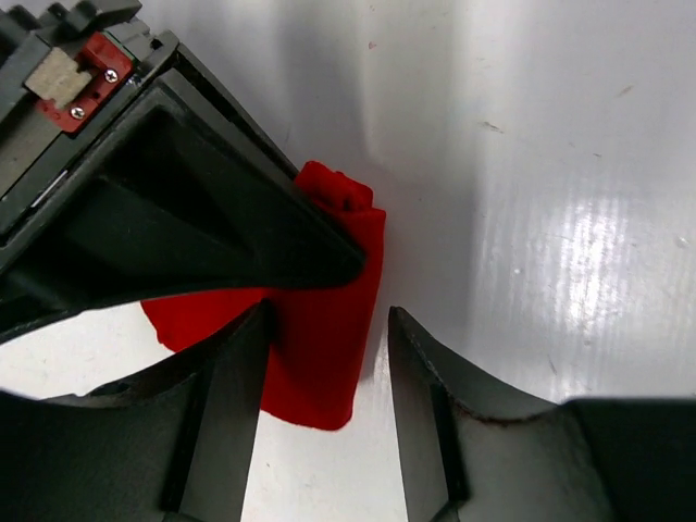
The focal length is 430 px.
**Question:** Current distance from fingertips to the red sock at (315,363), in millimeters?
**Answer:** 17 mm.

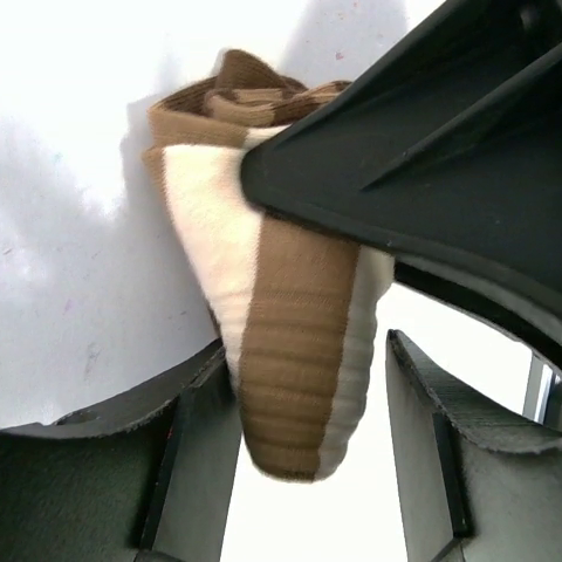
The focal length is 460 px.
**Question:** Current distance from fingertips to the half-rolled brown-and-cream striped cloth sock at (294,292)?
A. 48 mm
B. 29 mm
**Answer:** A. 48 mm

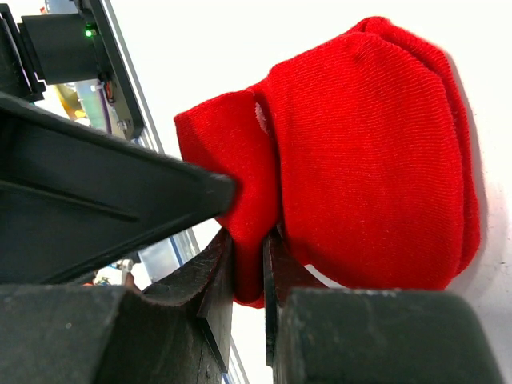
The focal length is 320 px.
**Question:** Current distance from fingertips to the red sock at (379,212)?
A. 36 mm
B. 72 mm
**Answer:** B. 72 mm

